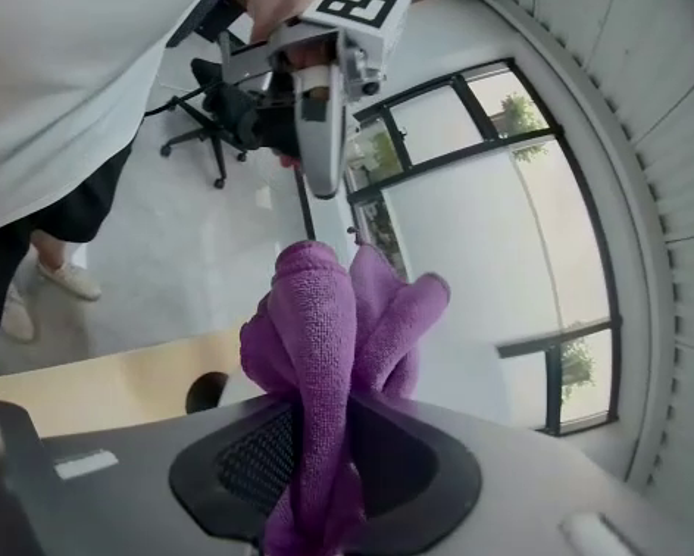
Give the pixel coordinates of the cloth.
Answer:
[331,340]

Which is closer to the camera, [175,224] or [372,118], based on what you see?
[175,224]

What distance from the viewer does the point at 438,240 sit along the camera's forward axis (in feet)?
6.340

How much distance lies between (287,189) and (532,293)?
2.374 m

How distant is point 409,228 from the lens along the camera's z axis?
6.709 feet

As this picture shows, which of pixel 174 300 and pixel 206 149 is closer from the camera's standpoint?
pixel 174 300

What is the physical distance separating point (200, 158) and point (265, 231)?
68.6cm

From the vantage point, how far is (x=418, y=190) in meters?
1.991

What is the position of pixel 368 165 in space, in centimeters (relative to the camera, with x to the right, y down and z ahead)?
(24.0, -120.0, 223.6)

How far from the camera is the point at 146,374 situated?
0.703 feet

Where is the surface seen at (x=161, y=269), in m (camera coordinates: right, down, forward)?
(-0.876, -0.042, 0.847)

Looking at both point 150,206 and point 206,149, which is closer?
point 150,206

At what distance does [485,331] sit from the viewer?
1.760 m

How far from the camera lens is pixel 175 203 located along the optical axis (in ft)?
3.149

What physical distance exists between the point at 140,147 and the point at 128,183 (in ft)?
0.781

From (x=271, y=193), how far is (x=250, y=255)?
2.149 feet

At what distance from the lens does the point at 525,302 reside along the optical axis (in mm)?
1619

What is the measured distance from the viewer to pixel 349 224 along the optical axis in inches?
82.96
